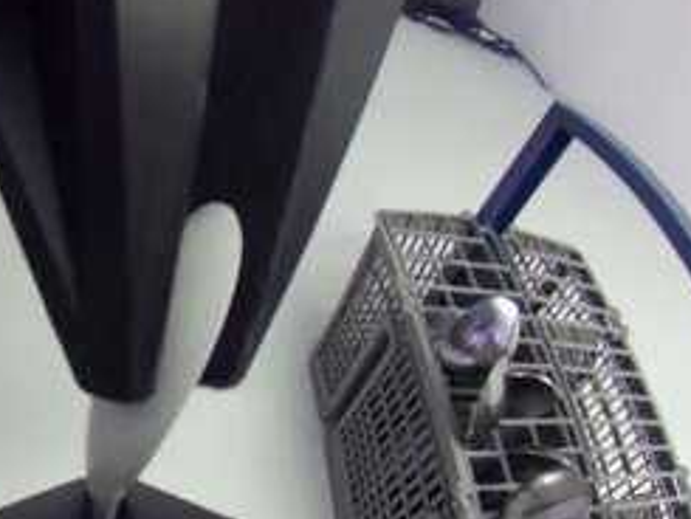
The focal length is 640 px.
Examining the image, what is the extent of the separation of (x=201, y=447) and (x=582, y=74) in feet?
2.763

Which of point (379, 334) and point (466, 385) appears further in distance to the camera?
point (379, 334)

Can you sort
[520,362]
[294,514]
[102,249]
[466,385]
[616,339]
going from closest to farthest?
[102,249] < [466,385] < [520,362] < [294,514] < [616,339]

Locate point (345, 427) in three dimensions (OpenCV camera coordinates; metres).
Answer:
(0.002, 0.088, 0.337)

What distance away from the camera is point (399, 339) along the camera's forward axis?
0.979 ft

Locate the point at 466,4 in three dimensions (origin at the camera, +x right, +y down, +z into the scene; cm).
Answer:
(23.7, -43.1, 104.3)

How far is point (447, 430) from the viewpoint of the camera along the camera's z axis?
24.4 centimetres

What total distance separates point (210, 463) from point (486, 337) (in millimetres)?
164

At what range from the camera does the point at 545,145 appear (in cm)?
31.1

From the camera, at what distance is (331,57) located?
3.09 inches

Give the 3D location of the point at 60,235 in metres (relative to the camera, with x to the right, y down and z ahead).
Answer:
(-0.029, -0.003, 0.060)

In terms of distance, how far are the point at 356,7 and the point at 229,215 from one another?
1.30 inches

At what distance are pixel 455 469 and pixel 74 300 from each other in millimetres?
198

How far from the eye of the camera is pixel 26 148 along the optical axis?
0.057 m

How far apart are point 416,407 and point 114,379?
0.220m

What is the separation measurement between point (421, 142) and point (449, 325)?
16.40 inches

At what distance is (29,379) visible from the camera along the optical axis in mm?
313

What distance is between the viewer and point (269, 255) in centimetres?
7.8

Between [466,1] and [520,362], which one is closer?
[520,362]

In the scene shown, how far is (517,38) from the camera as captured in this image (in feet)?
3.435

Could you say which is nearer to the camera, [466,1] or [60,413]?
[60,413]

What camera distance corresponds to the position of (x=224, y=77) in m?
0.075

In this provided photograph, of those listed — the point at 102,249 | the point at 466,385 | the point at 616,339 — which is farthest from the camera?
the point at 616,339
